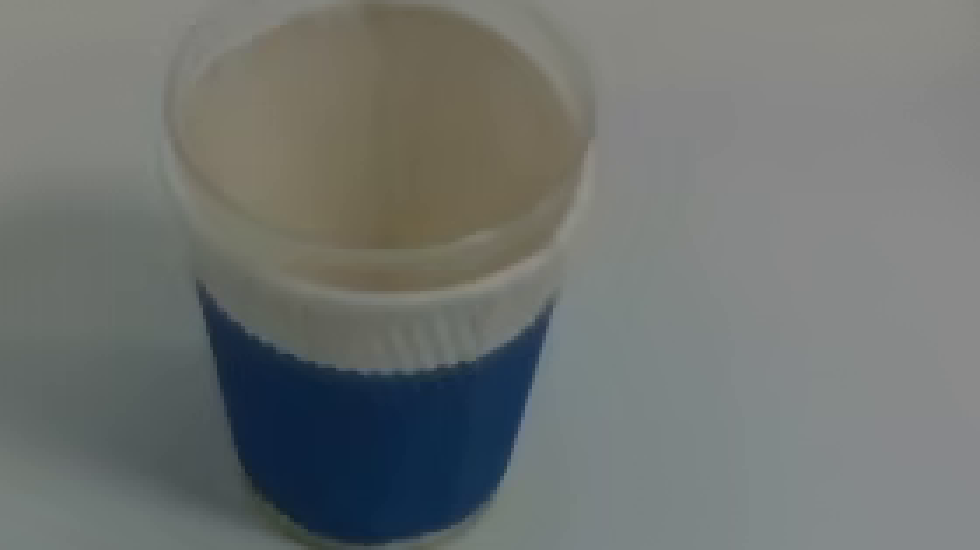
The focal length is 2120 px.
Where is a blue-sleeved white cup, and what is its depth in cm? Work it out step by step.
Location: (383, 120)
Edges: (194, 255), (565, 255)
Span in the image = 565 - 194 = 371 px
True span ≈ 6.3 cm
Depth = focal length * true span / span in the image = 2120 * 6.3 / 371 = 36.0 cm
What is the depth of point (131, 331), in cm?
46.3
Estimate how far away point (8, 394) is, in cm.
45.2
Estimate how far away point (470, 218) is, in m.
0.37
